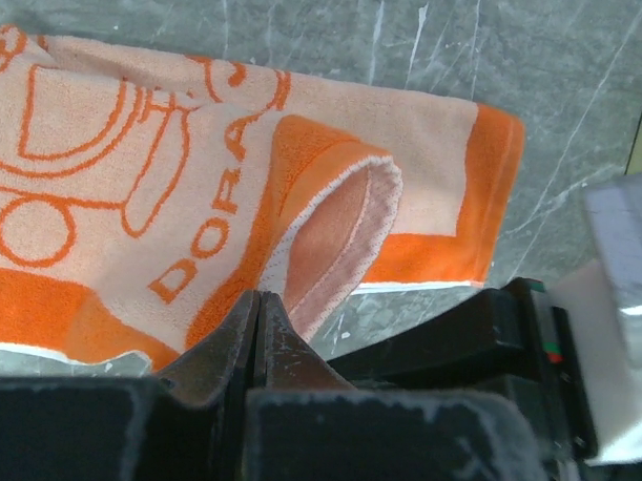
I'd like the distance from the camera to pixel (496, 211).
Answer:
Approx. 17.6 inches
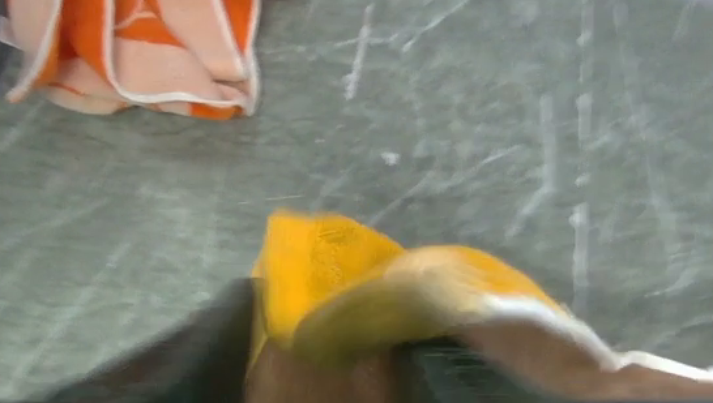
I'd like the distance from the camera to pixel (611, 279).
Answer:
Approx. 19.4 inches
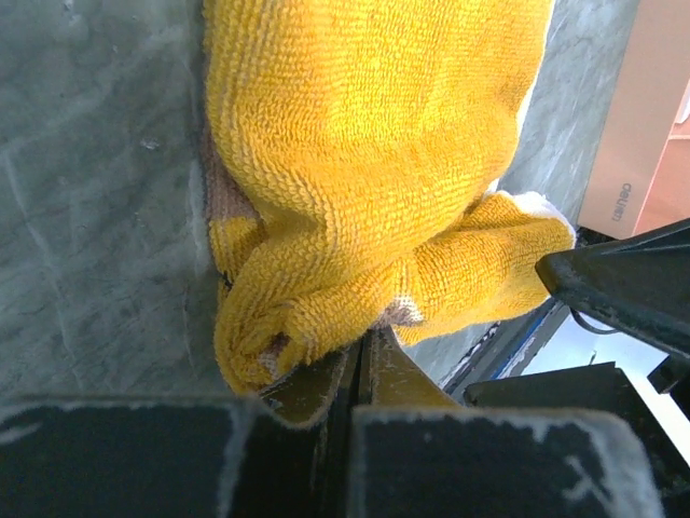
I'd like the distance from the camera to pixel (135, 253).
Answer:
Approx. 3.8 inches
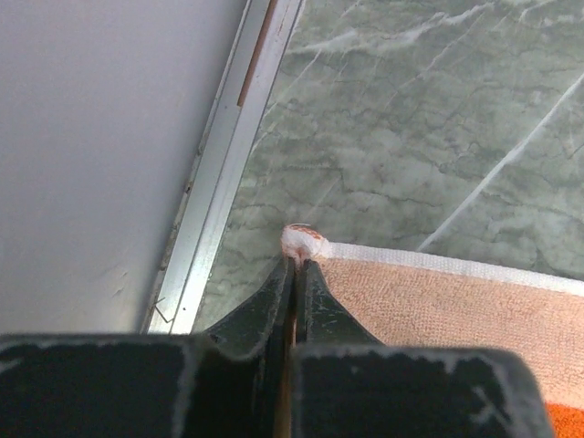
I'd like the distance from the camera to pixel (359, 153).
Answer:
Approx. 6.0 inches
